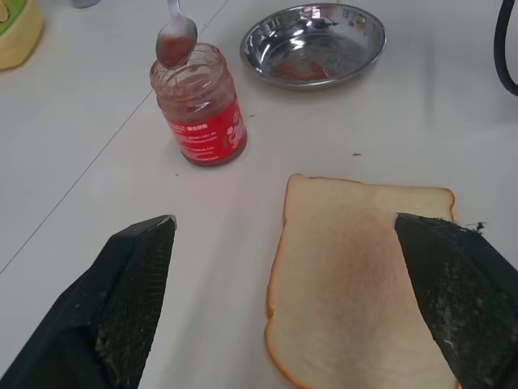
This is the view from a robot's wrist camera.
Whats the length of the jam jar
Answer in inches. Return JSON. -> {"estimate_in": 3.0}
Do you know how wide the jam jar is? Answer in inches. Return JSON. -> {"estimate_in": 2.0}
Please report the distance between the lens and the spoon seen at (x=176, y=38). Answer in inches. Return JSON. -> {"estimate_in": 8.0}
